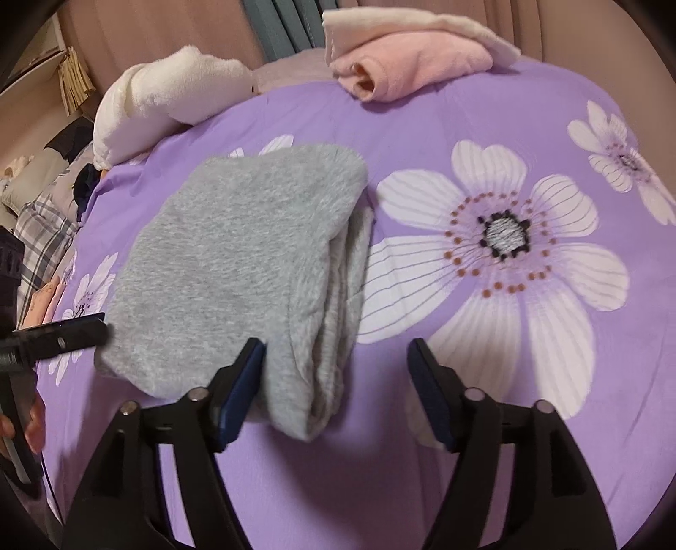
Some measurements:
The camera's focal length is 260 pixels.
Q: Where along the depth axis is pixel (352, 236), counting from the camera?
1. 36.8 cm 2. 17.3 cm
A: 2
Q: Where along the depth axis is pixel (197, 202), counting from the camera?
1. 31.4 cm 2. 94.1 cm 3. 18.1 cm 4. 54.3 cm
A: 3
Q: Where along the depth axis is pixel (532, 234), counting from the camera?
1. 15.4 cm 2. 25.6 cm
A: 1
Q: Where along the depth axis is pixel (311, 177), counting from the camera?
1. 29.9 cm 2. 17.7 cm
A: 2
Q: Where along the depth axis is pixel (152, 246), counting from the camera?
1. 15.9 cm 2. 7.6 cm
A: 1
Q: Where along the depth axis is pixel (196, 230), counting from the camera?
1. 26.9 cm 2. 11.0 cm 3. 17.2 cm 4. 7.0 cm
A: 3
